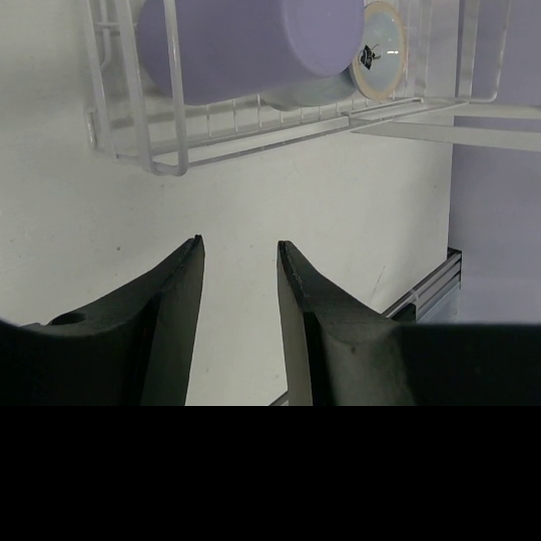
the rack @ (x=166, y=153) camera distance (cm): 33
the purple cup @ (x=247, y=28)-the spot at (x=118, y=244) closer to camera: purple cup @ (x=247, y=28)
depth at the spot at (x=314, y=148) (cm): 46
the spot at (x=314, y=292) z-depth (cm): 9
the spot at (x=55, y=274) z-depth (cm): 29
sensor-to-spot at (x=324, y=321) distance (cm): 7
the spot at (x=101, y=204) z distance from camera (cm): 31
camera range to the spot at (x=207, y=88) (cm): 24
